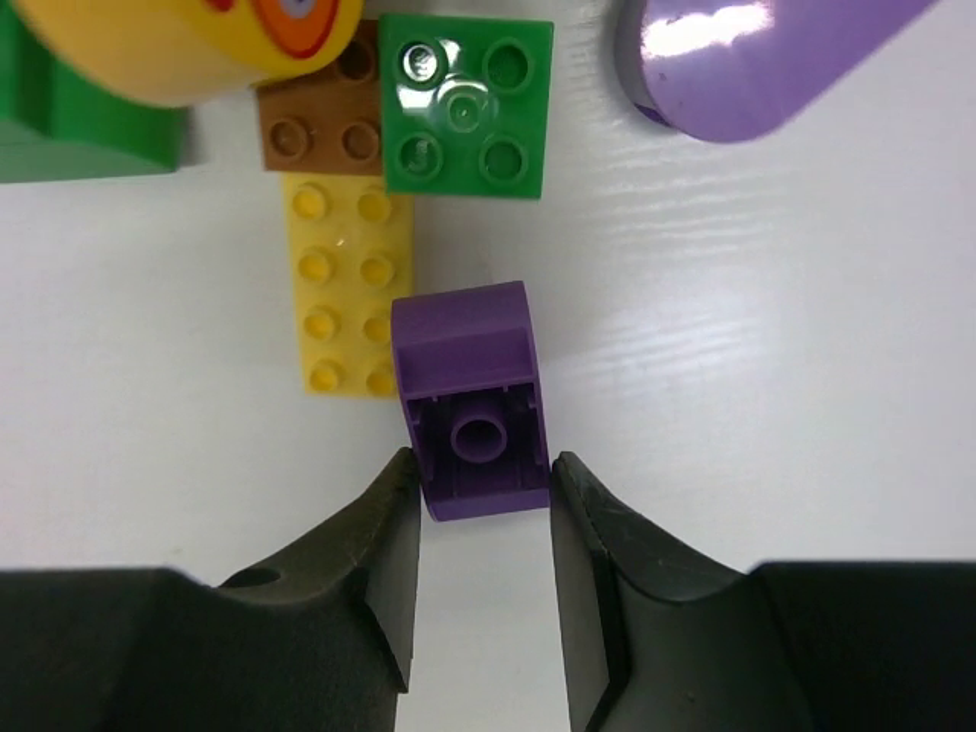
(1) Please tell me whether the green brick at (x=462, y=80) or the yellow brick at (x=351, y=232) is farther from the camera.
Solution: It's the yellow brick.
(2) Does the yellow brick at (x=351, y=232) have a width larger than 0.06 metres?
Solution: No.
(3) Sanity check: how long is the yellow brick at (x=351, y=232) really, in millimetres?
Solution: It's 57 millimetres long.
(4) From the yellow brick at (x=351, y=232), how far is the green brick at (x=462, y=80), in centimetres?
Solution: The distance is about 4.7 centimetres.
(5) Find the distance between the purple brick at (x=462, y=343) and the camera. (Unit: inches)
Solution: It's about 4.9 inches away.
